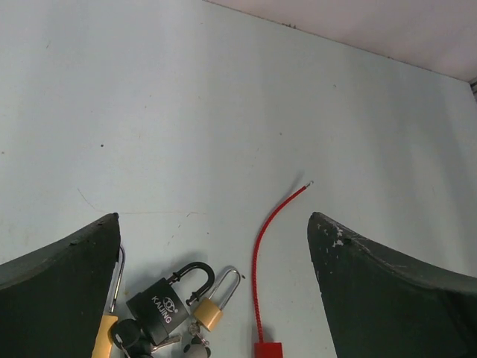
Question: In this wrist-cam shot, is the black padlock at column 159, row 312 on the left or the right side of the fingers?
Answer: Left

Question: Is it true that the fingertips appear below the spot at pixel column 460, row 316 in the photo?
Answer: No

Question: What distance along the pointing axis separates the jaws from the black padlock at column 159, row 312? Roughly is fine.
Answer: Approximately 3 centimeters

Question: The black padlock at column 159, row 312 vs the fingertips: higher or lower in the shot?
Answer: Lower

